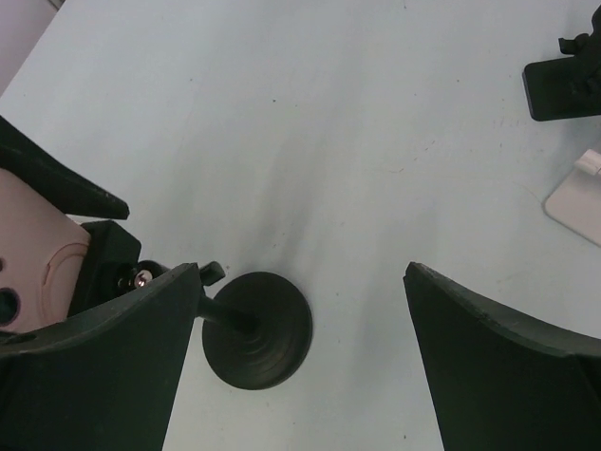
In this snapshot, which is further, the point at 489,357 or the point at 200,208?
the point at 200,208

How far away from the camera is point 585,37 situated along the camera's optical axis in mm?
345

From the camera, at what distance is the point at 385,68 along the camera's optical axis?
45.0 cm

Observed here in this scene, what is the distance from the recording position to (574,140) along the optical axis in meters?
0.349

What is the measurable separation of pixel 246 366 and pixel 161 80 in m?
0.447

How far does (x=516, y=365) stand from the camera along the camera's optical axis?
7.0cm

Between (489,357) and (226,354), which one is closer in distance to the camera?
(489,357)

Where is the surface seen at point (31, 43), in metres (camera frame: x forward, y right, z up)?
(0.746, -0.540, 0.366)

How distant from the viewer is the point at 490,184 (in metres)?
0.358

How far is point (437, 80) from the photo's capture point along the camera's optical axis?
422 millimetres

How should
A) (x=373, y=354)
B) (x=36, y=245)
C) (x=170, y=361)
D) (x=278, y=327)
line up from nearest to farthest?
(x=170, y=361) → (x=36, y=245) → (x=373, y=354) → (x=278, y=327)

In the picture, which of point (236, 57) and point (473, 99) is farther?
point (236, 57)

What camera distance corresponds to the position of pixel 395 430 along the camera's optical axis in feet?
0.997

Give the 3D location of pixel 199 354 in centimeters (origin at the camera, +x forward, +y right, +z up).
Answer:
(38.1, -10.4, -13.3)

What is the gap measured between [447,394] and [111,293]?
19.2 cm

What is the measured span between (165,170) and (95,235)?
0.287m

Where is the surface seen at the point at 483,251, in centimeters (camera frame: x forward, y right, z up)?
(33.6, 16.8, -2.4)

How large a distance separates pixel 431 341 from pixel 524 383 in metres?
0.051

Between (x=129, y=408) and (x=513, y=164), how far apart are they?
381 millimetres

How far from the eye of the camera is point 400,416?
0.307 metres

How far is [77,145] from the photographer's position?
1.865 feet

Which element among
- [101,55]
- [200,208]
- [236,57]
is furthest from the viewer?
[101,55]

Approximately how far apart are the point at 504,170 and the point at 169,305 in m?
0.351
